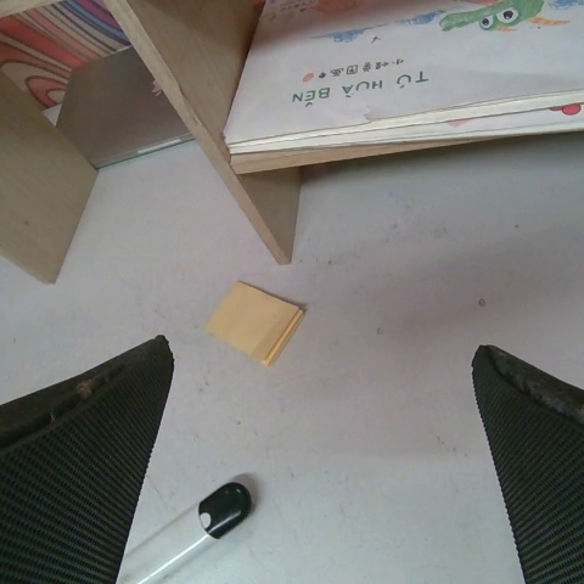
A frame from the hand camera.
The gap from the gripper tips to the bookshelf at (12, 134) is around 445 millimetres.
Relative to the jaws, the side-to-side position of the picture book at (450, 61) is 71 millimetres right.
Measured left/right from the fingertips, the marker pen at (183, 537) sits 93 millimetres left.
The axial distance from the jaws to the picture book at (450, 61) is 201 millimetres.
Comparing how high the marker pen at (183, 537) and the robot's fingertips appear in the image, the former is lower.
